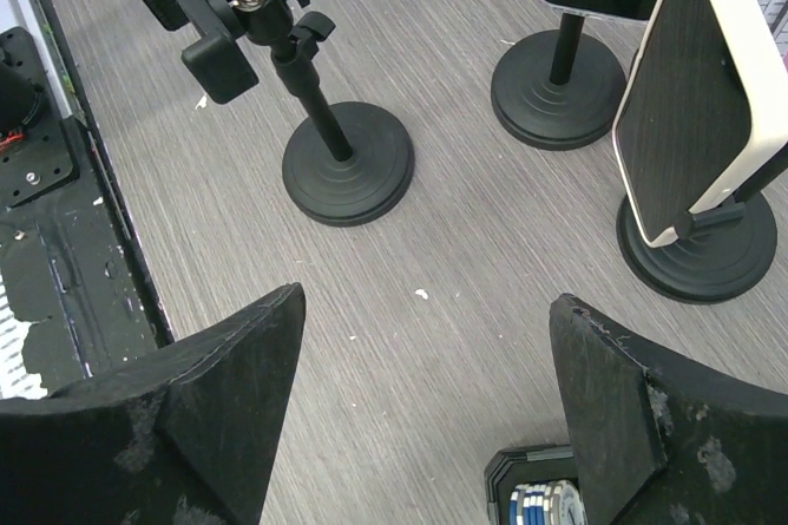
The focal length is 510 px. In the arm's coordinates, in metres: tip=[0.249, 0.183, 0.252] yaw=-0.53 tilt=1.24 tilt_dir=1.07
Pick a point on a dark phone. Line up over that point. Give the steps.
Dark phone: at (683, 126)
Where the gripper would land: (457, 379)
Offset right in the image ≈ 0.098 m
Offset up in the image ≈ 0.076 m
Image right, in the arm's axes = (cos(yaw), sin(yaw)) = (cos(-0.53), sin(-0.53)) = (0.863, -0.506)
Image up, in the arm's axes = (-sin(yaw), cos(yaw)) = (0.506, 0.863)
Move = offset right · image right + offset up · image up = 0.098 · (0.863, -0.506) + 0.076 · (0.506, 0.863) = (0.123, 0.016) m
Target = tip + move = (0.249, 0.183) + (0.123, 0.016) = (0.372, 0.199) m
Distance to move = √(0.123² + 0.016²) = 0.124 m
Lined up before moving (within 0.02 m)? 0.124 ≥ 0.02, so no
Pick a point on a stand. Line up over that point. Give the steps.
Stand: at (555, 94)
Where the gripper would land: (457, 379)
Offset right in the image ≈ 0.084 m
Offset up in the image ≈ 0.223 m
Image right, in the arm's axes = (cos(yaw), sin(yaw)) = (cos(-0.53), sin(-0.53)) = (0.863, -0.506)
Image up, in the arm's axes = (-sin(yaw), cos(yaw)) = (0.506, 0.863)
Move = offset right · image right + offset up · image up = 0.084 · (0.863, -0.506) + 0.223 · (0.506, 0.863) = (0.185, 0.150) m
Target = tip + move = (0.249, 0.183) + (0.185, 0.150) = (0.434, 0.333) m
Distance to move = √(0.185² + 0.150²) = 0.238 m
Lined up before moving (within 0.02 m)? 0.238 ≥ 0.02, so no
